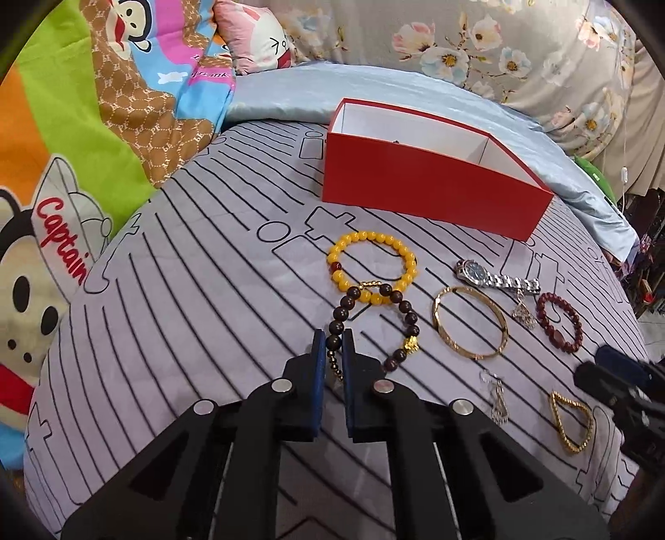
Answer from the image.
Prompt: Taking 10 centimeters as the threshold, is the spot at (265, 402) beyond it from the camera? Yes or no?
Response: no

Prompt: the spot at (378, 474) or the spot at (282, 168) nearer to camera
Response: the spot at (378, 474)

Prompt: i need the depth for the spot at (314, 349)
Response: 10.3 centimeters

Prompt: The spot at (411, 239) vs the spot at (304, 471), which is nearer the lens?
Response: the spot at (304, 471)

